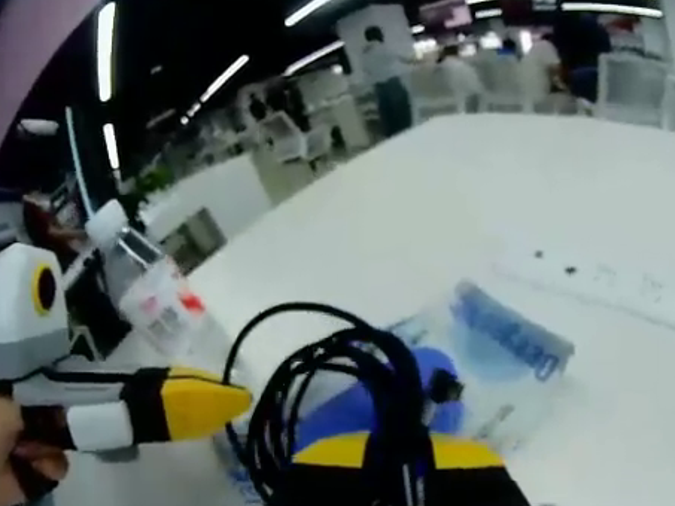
Prompt: Kindly provide the distance between pixel (352, 350) and pixel (578, 338). Answer in cm. Return JSON.
Response: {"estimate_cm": 14.2}

Prompt: Locate a bottle and estimate the distance from the camera (cm). Return JSON.
Response: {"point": [151, 298], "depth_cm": 19.3}

